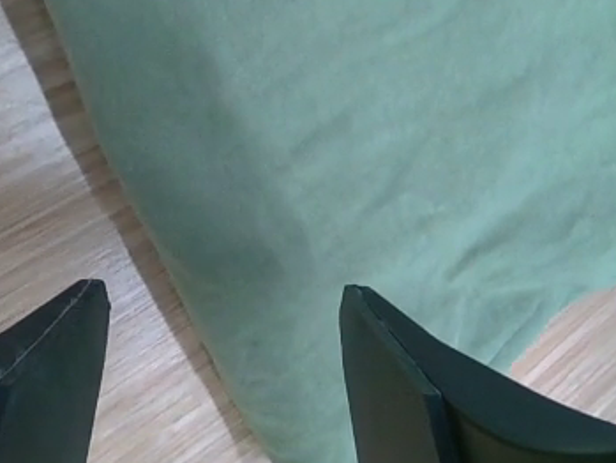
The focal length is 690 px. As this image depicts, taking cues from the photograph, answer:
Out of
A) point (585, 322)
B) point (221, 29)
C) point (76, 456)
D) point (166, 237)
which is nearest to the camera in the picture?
point (76, 456)

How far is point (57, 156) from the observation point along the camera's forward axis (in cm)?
16.1

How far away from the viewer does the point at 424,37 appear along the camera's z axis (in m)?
0.176

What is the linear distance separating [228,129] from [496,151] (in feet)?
0.291

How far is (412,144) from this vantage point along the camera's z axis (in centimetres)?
18.1

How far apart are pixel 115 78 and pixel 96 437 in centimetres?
10.0

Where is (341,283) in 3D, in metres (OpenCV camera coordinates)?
(0.008, 0.013, 0.179)

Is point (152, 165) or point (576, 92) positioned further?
point (576, 92)

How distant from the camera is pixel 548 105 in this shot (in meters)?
0.213

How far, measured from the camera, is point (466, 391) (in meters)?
0.091

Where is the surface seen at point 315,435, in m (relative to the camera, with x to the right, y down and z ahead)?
(0.002, 0.057, 0.195)

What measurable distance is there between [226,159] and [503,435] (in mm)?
97

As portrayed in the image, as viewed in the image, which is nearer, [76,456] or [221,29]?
[76,456]

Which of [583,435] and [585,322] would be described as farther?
[585,322]

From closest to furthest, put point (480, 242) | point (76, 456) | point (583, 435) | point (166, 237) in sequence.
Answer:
point (583, 435) → point (76, 456) → point (166, 237) → point (480, 242)

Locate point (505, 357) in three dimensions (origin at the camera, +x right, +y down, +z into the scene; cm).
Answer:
(6.4, 4.1, 23.5)

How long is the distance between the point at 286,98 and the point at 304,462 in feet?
0.346

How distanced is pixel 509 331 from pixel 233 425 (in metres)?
0.094

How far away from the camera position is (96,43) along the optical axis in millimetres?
142

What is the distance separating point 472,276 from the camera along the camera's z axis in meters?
0.213

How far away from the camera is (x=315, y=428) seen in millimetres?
194

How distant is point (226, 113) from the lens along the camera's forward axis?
15.0cm

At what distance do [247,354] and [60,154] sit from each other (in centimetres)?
7.0
